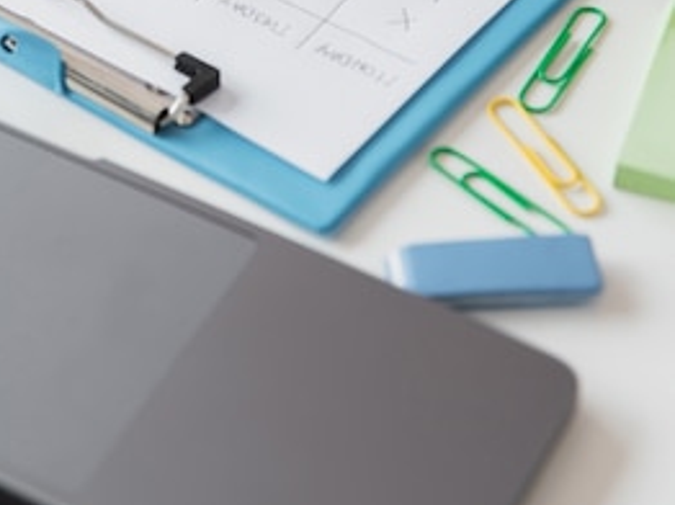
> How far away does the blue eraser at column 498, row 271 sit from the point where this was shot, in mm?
738 mm.
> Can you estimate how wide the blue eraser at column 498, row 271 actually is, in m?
0.018 m.
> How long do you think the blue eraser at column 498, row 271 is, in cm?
5.5 cm.
